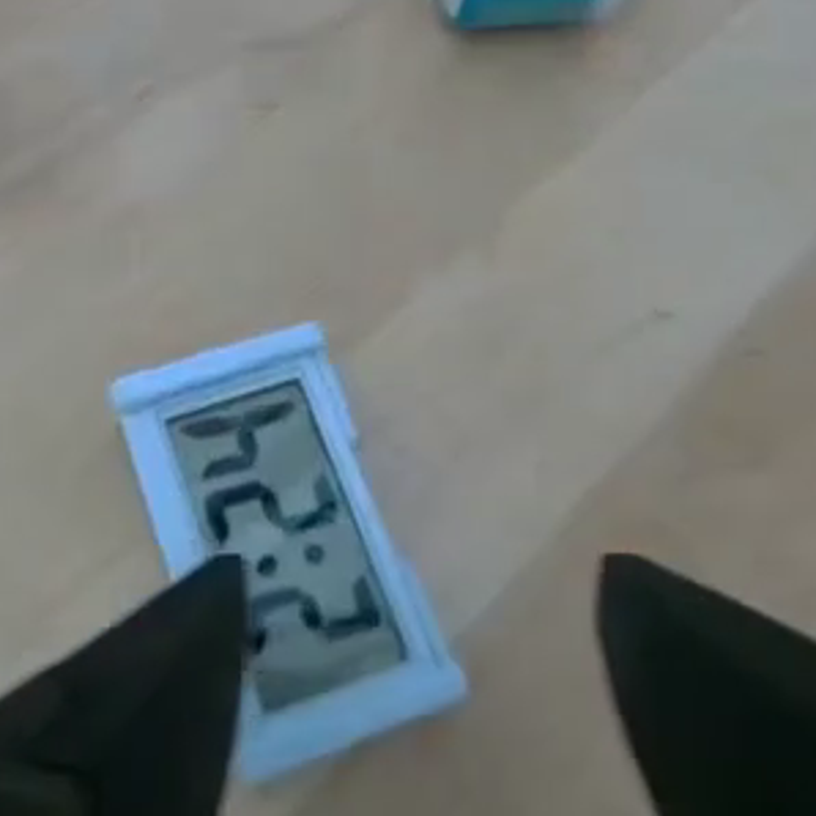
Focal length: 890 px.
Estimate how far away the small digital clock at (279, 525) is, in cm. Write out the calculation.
Physical size ≈ 6.1 cm
Edge pixels: (217, 349), (357, 741)
Size in pixels = √((357 − 217)² + (741 − 349)²) = 416 px
Depth = focal length × physical size ÷ size in pixels = 890 × 6.1 ÷ 416 = 13.1 cm
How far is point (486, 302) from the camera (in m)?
0.161
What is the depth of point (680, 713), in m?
0.085
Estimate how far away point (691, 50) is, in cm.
18.7
